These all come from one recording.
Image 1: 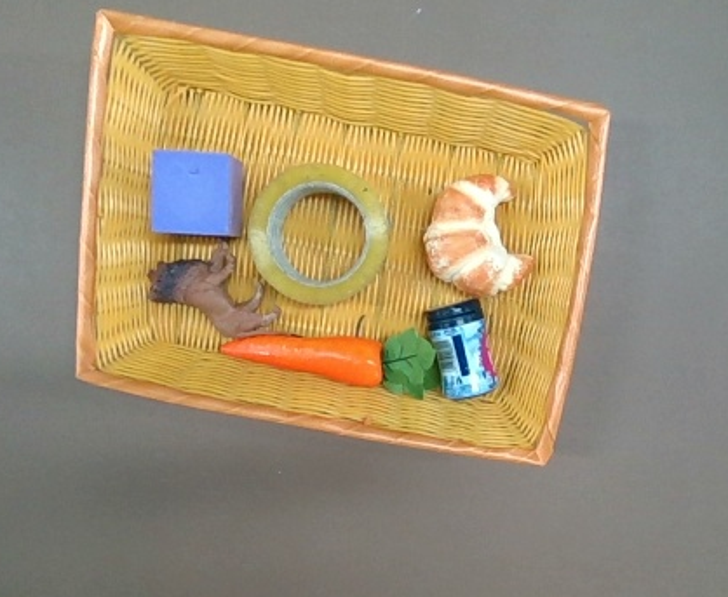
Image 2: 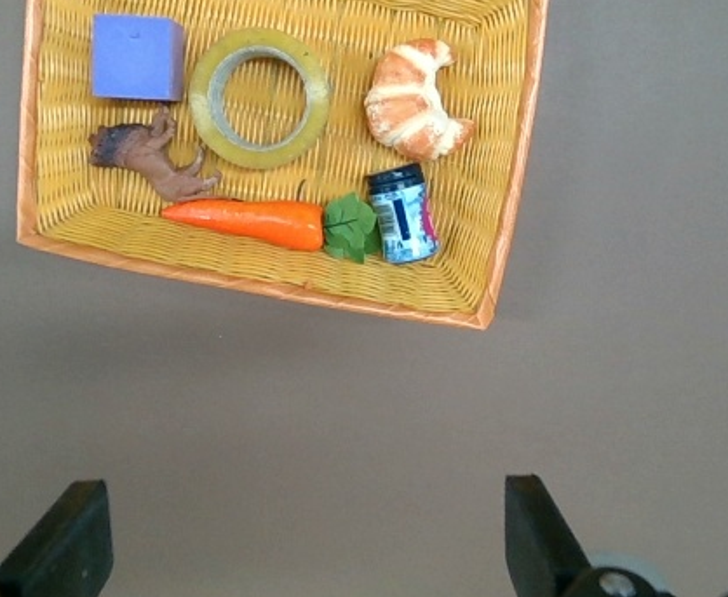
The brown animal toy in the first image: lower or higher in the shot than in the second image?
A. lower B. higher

A. lower

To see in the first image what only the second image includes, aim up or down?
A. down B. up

A. down

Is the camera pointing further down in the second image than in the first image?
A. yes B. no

A. yes

